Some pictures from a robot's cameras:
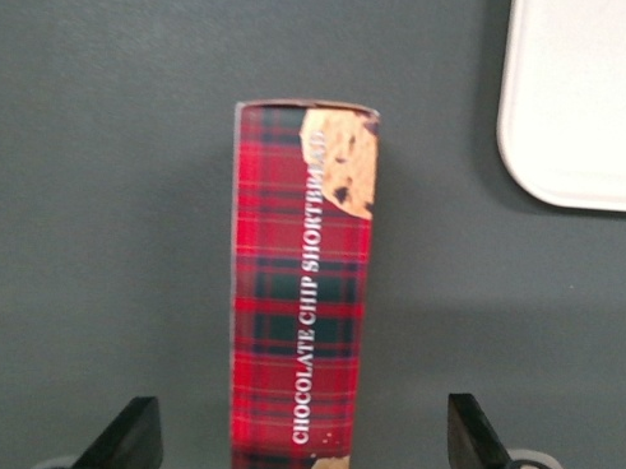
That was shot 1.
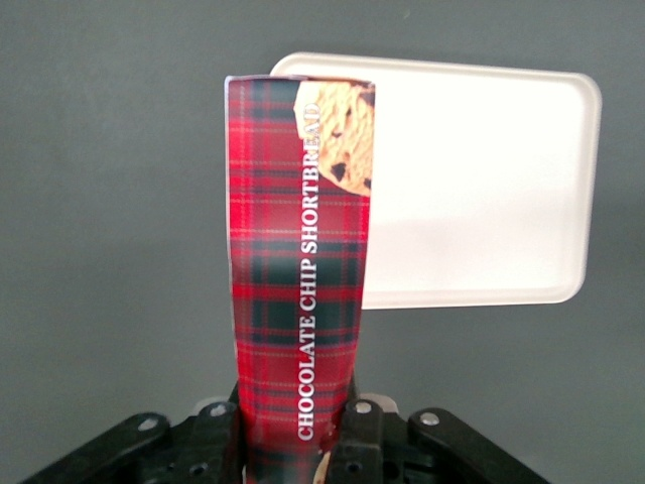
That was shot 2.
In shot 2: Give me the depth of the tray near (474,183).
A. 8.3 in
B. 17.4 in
B
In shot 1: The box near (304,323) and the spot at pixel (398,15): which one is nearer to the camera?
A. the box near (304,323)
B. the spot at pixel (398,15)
A
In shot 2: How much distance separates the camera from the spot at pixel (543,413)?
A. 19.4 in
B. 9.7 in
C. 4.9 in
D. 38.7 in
A
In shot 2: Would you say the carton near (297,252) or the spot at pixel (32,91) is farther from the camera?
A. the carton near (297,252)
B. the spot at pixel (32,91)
B
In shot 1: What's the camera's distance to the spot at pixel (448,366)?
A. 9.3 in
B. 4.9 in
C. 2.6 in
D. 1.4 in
A
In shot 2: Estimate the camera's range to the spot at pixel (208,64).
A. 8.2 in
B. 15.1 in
B
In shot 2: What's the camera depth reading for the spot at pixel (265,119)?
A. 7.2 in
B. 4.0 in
B
